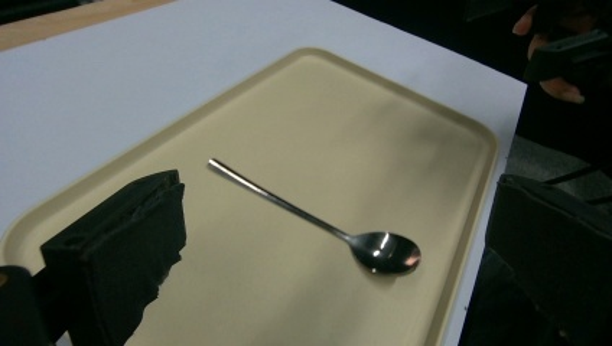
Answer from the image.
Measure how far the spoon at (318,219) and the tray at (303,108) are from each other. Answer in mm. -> From the spoon at (318,219) to the tray at (303,108) it is 142 mm.
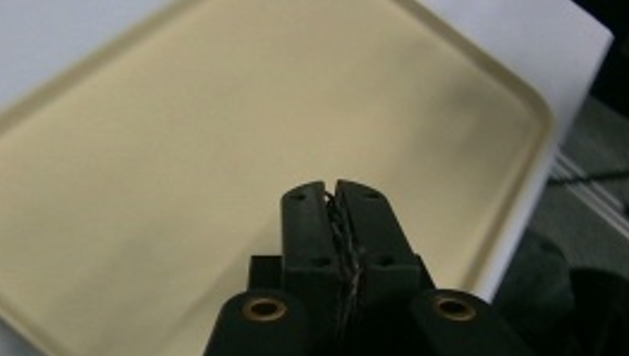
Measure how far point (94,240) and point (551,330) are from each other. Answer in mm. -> From point (94,240) to point (551,330) it is 321 mm.
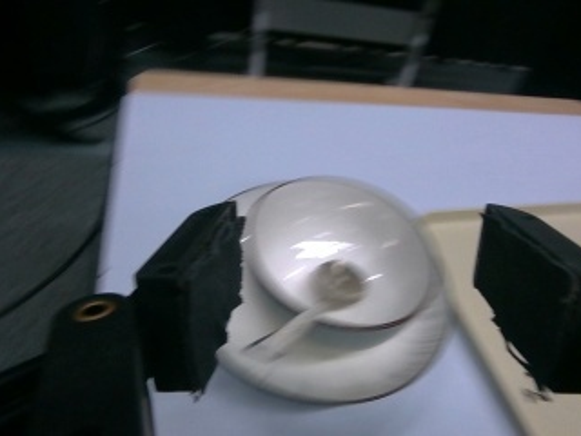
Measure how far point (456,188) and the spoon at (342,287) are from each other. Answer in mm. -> From point (456,188) to the spoon at (342,287) it is 245 mm.
